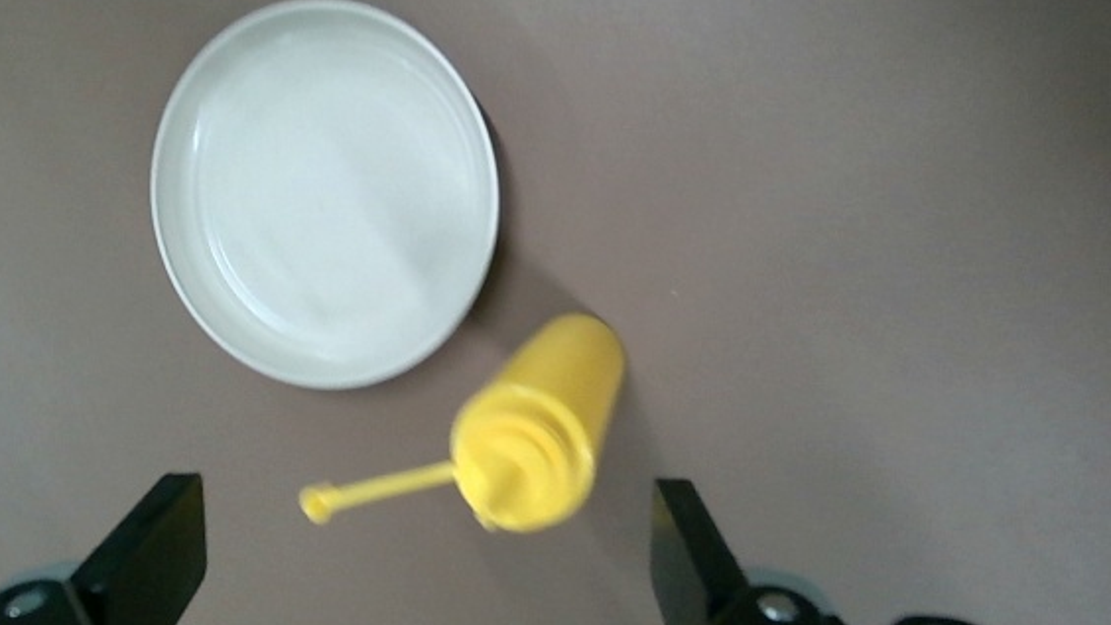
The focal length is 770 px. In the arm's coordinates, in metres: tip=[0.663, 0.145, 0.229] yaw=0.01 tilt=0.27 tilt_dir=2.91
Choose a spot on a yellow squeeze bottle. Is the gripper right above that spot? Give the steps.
Yellow squeeze bottle: pixel (526, 436)
Spot straight below the gripper: (538, 366)
Gap right in the image ≈ 0.004 m
Gap up in the image ≈ -0.013 m
Image right, in the arm's axes = (cos(yaw), sin(yaw)) = (cos(0.01), sin(0.01)) = (1.000, 0.010)
Image up, in the arm's axes = (-sin(yaw), cos(yaw)) = (-0.010, 1.000)
Move = gap right × image right + gap up × image up = 0.004 × (1.000, 0.010) + (-0.013) × (-0.010, 1.000) = (0.004, -0.013) m
Goal = tip + move = (0.663, 0.145) + (0.004, -0.013) = (0.667, 0.132) m
Length of the move = √(0.004² + (-0.013)²) = 0.014 m
Lined up (within 0.02 m)? 0.014 < 0.02, so yes
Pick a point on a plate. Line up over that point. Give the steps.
Plate: pixel (326, 174)
Spot straight below the gripper: (538, 366)
Gap right in the image ≈ -0.136 m
Gap up in the image ≈ 0.072 m
Image right, in the arm's axes = (cos(yaw), sin(yaw)) = (cos(0.01), sin(0.01)) = (1.000, 0.010)
Image up, in the arm's axes = (-sin(yaw), cos(yaw)) = (-0.010, 1.000)
Move = gap right × image right + gap up × image up = -0.136 × (1.000, 0.010) + 0.072 × (-0.010, 1.000) = (-0.137, 0.071) m
Goal = tip + move = (0.663, 0.145) + (-0.137, 0.071) = (0.526, 0.216) m
Length of the move = √((-0.137)² + 0.071²) = 0.154 m
Lined up already (within 0.02 m)? 0.154 ≥ 0.02, so no
